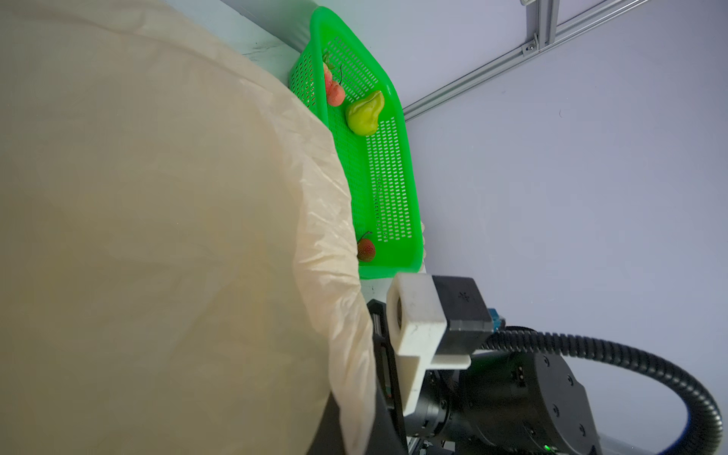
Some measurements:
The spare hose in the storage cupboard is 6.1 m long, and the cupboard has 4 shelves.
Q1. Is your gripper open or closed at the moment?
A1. I can't tell, because my gripper's fingers aren't clearly visible in this view.

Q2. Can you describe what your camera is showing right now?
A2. A pale, translucent sheet like a plastic bag or film covers much of the left side of my view. Beyond it is a green basket holding a few small red fruits and a yellow pear-like item. At the lower right there is black and white robot hardware with a ribbed black cable, in front of a plain pale wall.

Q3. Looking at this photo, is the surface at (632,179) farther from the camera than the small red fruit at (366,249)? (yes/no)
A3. yes

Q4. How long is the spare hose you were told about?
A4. 6.1 m

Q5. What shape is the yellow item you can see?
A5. It is roughly pear-shaped, with one end narrower than the other.

